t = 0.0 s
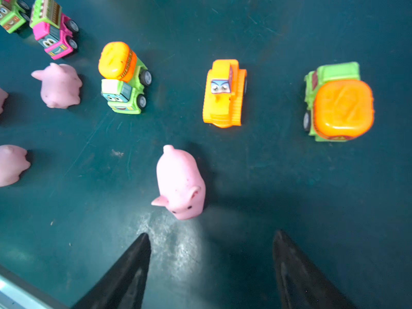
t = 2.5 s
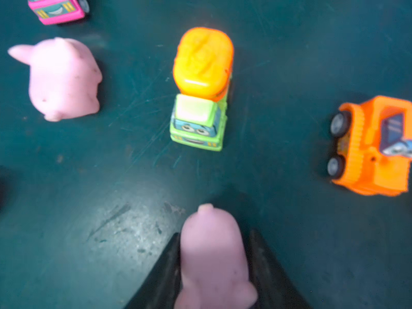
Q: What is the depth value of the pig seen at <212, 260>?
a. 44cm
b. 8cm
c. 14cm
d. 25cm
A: b
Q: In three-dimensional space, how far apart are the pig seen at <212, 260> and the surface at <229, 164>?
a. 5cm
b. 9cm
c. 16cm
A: a
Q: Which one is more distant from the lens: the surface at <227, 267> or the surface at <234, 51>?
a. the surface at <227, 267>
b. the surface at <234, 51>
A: b
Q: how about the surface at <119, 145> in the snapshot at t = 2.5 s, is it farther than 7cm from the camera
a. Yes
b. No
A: a
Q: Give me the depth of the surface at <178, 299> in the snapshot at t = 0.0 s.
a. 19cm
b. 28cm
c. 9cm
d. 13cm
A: d
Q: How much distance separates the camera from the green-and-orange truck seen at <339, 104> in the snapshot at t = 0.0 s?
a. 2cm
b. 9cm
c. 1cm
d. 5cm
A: b
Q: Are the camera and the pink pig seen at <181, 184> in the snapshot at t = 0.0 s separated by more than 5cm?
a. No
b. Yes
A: b
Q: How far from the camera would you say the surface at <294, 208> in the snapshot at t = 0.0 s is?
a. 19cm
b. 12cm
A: b
